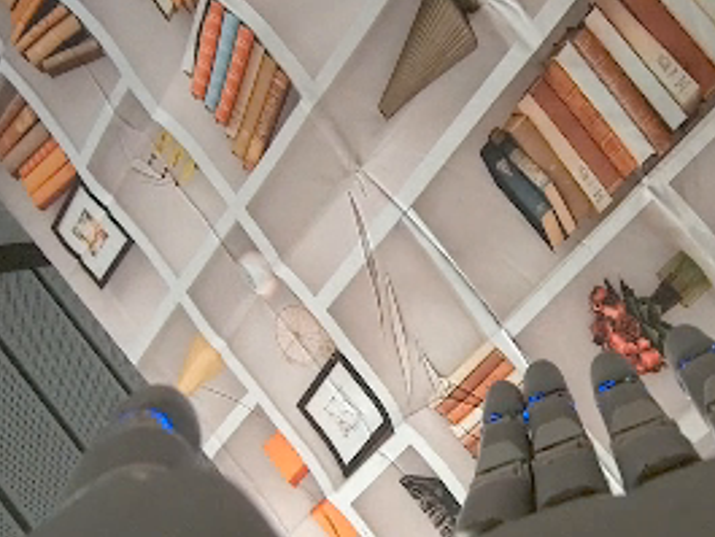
Is the point at (605, 152) at less than 50 in from the camera? (Y/N) -> Y.
Between the point at (68, 430) and the point at (211, 260), which is nearer the lens? -> The point at (211, 260) is closer.
is the point at (12, 330) nearer to camera compared to the point at (335, 287)
(Y/N) -> N.
Estimate the camera's range to the point at (489, 365). Measure in inches. -> Its depth is about 24.2 in.
Depth estimate for the point at (352, 484), please. Measure in inches. -> Around 28.3 in.
How far is the point at (352, 484) from the point at (211, 260) (inches)? -> Just about 12.1 in.
Please give distance of the point at (335, 287) from the point at (489, 365). Measure in inches. -> About 7.8 in.
